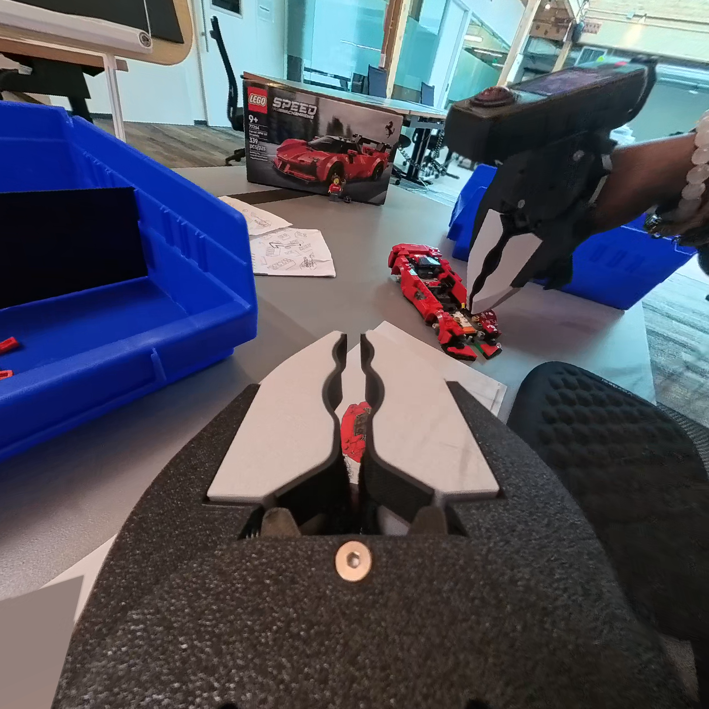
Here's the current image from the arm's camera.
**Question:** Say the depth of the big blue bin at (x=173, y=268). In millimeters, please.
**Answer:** I'd estimate 236 mm.

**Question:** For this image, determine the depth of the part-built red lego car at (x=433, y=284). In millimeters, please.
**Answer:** Around 336 mm.

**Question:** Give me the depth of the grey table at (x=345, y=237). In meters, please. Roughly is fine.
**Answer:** The camera is 0.44 m from the grey table at (x=345, y=237).

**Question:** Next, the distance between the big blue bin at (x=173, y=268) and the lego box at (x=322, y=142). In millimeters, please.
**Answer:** About 421 mm.

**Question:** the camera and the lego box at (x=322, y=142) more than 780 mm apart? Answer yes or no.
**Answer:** No

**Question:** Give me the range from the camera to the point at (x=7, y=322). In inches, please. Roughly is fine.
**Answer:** The depth is 8 in.

